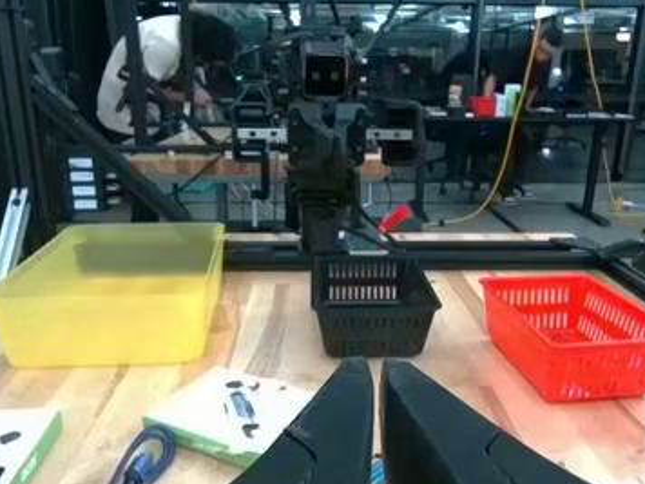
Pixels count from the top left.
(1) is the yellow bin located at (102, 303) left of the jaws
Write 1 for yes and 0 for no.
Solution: 1
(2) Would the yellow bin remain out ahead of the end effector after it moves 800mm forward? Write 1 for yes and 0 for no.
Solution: 0
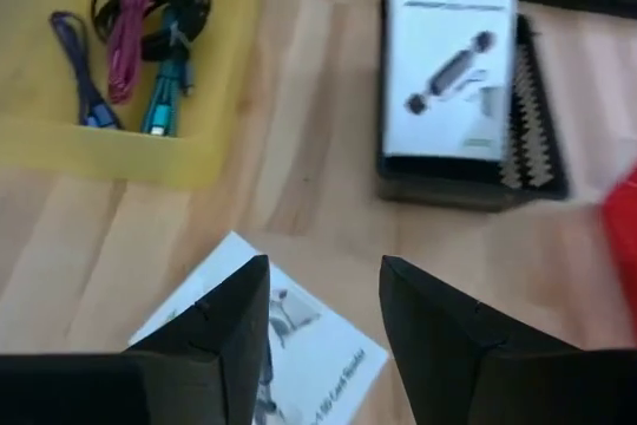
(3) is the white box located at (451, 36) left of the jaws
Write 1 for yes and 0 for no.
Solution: 0
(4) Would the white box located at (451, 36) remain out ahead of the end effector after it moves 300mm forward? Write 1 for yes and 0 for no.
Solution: 0
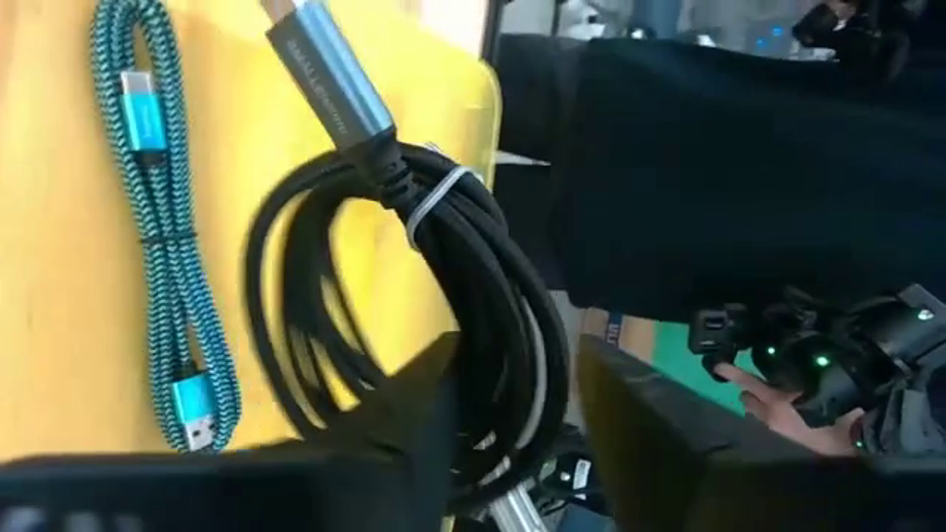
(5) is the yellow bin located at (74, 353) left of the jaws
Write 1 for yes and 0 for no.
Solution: 1
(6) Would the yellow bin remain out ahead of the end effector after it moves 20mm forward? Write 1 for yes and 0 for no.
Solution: 1
